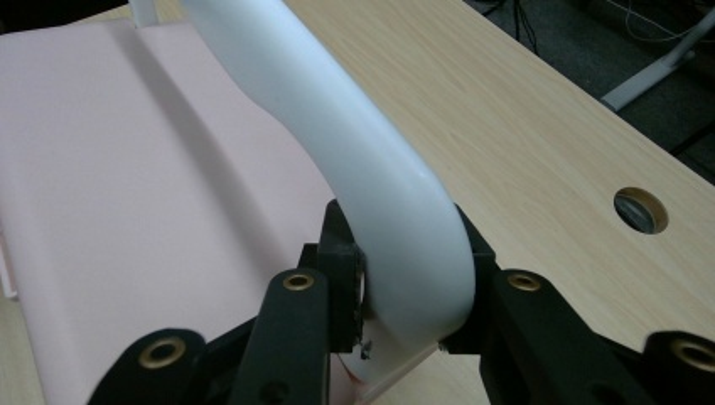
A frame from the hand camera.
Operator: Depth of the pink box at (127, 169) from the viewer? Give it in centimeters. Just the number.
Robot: 16.9
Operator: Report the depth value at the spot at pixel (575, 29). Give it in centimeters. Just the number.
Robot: 144.7
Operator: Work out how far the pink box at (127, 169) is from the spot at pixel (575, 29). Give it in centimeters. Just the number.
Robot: 174.4
